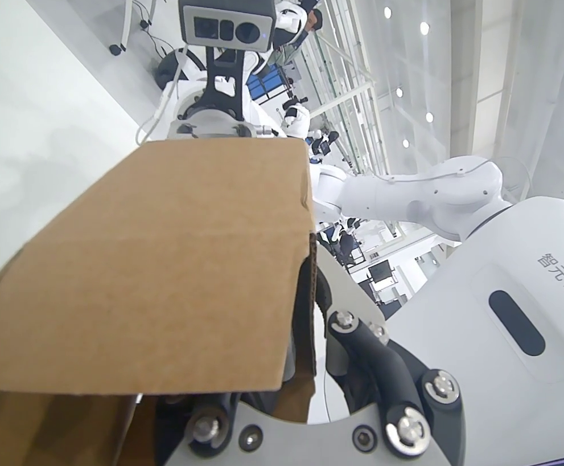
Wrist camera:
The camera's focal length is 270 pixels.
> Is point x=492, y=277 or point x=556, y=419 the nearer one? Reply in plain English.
The closer one is point x=556, y=419.
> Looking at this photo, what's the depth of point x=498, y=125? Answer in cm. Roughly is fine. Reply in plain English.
The depth is 449 centimeters.
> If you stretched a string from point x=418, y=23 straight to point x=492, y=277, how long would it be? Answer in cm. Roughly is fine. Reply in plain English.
Around 572 centimeters.
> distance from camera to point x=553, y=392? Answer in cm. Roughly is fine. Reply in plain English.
Roughly 19 centimeters from the viewpoint.
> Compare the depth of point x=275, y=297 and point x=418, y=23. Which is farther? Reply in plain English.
Point x=418, y=23 is farther.
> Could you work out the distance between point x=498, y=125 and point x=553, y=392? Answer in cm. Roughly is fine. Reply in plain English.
~599 centimeters
